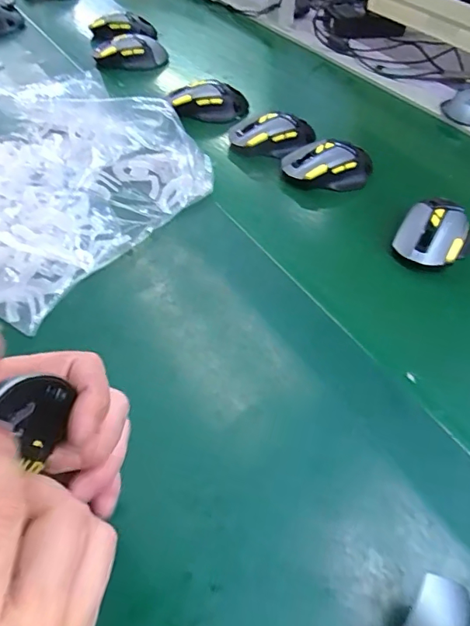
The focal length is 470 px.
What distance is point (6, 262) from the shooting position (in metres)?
0.43

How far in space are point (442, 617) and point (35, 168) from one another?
515 mm

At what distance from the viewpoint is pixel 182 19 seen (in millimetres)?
893

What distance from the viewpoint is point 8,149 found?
51.8 centimetres

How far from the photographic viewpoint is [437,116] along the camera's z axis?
670mm

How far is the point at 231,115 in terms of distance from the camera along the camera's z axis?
63.7 cm

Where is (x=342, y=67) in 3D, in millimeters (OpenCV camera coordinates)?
(191, -436, 778)

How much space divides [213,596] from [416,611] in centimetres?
11.1

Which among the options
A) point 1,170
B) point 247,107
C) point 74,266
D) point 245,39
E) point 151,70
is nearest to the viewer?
point 74,266

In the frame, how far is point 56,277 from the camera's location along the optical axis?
0.43 m

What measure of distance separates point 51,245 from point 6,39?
22.13 inches

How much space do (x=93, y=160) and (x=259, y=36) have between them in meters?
0.56

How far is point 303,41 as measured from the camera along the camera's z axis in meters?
0.85

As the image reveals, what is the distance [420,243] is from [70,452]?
36.9 centimetres

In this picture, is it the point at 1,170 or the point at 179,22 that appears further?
the point at 179,22

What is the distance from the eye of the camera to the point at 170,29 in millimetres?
872

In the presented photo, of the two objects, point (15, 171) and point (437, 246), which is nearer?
point (437, 246)

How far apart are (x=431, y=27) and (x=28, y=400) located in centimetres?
76.4

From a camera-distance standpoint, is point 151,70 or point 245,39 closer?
point 151,70

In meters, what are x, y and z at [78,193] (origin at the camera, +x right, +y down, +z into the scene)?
(-0.165, -0.130, 0.497)

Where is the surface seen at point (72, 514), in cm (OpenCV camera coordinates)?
(-6.4, 7.8, 20.4)

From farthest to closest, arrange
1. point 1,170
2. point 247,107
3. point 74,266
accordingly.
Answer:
1. point 247,107
2. point 1,170
3. point 74,266

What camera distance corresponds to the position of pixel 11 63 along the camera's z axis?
2.309 ft
